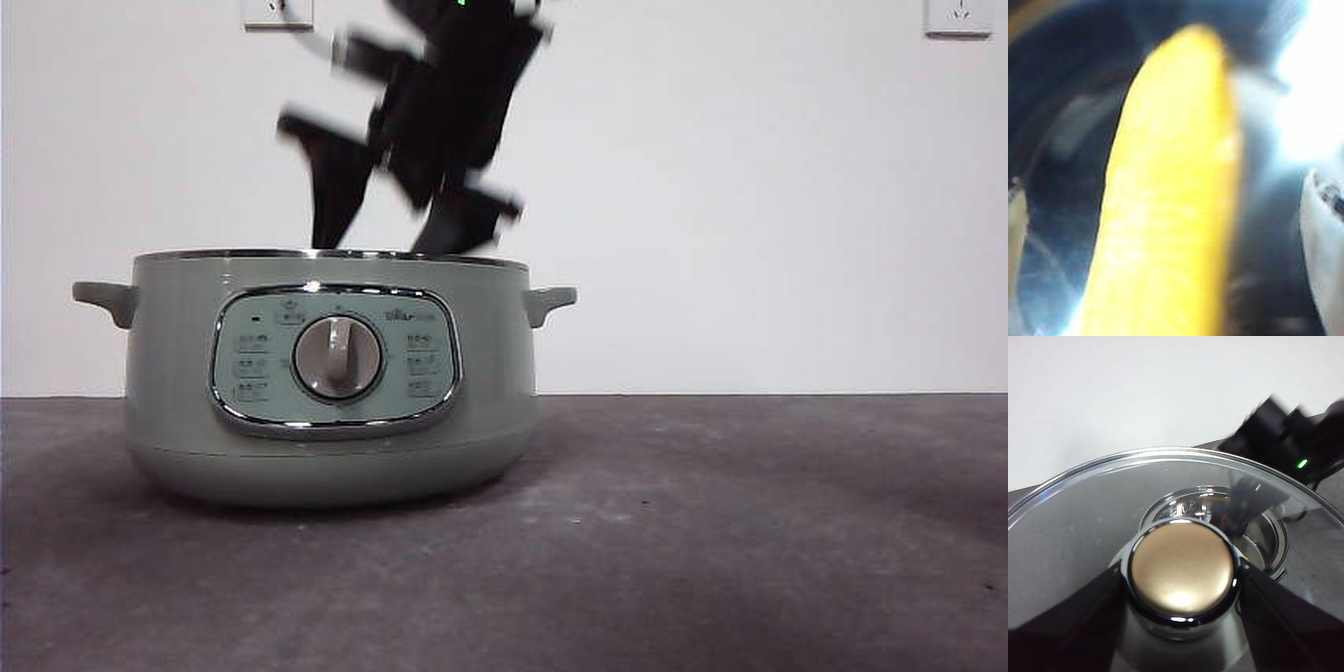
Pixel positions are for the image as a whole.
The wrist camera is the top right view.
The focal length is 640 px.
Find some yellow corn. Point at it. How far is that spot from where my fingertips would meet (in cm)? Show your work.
Where the fingertips would meet: at (1178, 227), depth ≈ 12.3 cm
Yellow corn: at (1169, 204), depth ≈ 17.0 cm
Ahead = object depth - fingertip depth = 17.0 - 12.3 = 4.7 cm
Right of the fingertips ≈ -0.2 cm
Down from the fingertips ≈ 0.5 cm
Total distance = sqrt(ahead^2 + right^2 + down^2) = sqrt(4.7^2 + (-0.2)^2 + 0.5^2) = 4.7 cm
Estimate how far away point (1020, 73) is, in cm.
21.5
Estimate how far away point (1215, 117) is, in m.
0.176
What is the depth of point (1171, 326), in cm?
15.7
